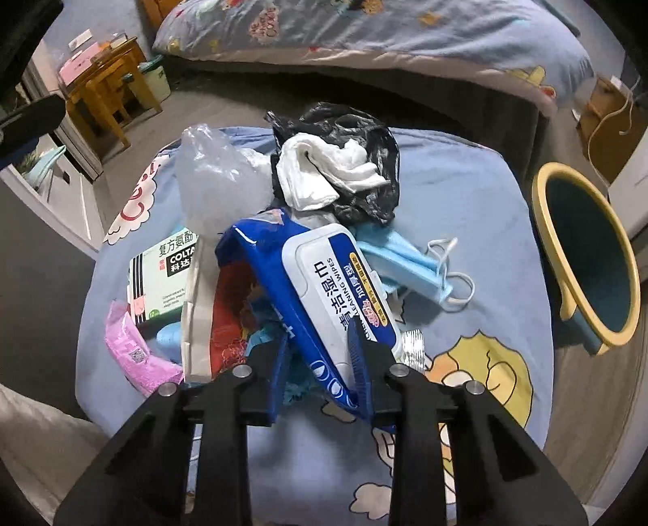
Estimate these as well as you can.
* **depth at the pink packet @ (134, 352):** 0.159 meters.
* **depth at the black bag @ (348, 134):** 0.203 meters.
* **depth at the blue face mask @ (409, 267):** 0.163 meters.
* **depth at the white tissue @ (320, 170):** 0.169 meters.
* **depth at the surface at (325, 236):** 0.149 meters.
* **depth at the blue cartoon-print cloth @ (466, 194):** 0.224 meters.
